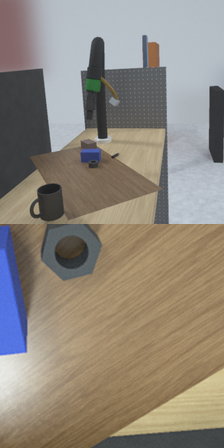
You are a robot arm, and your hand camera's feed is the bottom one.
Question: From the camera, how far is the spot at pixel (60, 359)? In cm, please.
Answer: Approx. 31.9 centimetres

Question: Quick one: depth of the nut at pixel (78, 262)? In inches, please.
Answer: Approx. 10.1 inches

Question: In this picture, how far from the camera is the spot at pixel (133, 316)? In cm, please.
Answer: Approx. 30.7 centimetres

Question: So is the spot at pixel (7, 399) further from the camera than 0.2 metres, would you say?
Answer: Yes

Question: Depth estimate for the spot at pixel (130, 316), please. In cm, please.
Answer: Approx. 30.7 centimetres

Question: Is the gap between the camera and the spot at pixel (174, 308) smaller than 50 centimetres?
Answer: Yes

